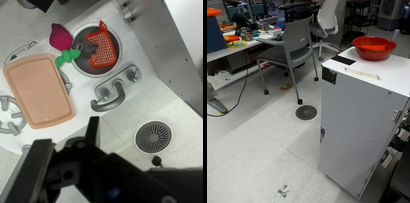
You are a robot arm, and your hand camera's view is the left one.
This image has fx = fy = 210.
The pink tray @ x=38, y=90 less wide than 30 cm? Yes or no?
Yes
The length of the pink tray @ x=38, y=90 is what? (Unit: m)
0.225 m or so.
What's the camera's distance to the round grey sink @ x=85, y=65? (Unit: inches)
The camera is 25.7 in from the round grey sink @ x=85, y=65.
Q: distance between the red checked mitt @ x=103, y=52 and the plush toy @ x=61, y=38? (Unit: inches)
That's roughly 5.2 in.
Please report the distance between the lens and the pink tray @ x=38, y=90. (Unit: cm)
The camera is 62.6 cm from the pink tray @ x=38, y=90.
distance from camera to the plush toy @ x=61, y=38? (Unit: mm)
574 mm, roughly.
